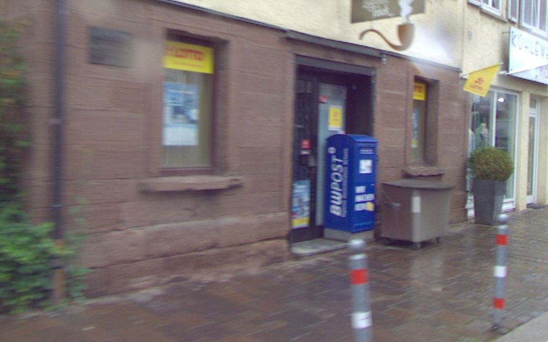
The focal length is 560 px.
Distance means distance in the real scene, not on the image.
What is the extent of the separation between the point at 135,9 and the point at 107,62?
1.92 ft

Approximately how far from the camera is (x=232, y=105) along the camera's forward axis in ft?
19.2

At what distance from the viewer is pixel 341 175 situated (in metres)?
7.51

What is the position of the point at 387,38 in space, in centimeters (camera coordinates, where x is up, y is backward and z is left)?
(153, -684, -135)

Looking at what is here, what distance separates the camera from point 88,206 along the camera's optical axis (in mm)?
4620

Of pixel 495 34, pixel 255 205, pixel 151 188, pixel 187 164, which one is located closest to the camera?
pixel 151 188

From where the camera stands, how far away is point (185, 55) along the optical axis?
5605 mm

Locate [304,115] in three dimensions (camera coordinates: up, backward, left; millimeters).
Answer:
(730, -7764, -404)

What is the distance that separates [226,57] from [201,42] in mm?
303

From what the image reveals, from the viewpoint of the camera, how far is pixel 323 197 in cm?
772

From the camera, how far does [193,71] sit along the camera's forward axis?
588 cm

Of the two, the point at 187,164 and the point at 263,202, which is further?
the point at 263,202

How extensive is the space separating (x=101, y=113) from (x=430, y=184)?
474 centimetres

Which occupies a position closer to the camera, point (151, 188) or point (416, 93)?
point (151, 188)

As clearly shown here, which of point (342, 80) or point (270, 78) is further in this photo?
point (342, 80)

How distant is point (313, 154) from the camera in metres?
7.40

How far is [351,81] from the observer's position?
8.06 m

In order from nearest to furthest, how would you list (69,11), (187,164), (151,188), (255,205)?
(69,11) < (151,188) < (187,164) < (255,205)

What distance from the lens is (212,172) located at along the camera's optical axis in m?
5.90

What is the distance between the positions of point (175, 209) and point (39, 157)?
150 cm

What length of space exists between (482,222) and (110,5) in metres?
7.59

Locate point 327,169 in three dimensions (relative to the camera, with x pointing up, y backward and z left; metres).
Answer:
(0.03, -7.64, -0.70)

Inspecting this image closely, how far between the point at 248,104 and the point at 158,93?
1234 millimetres
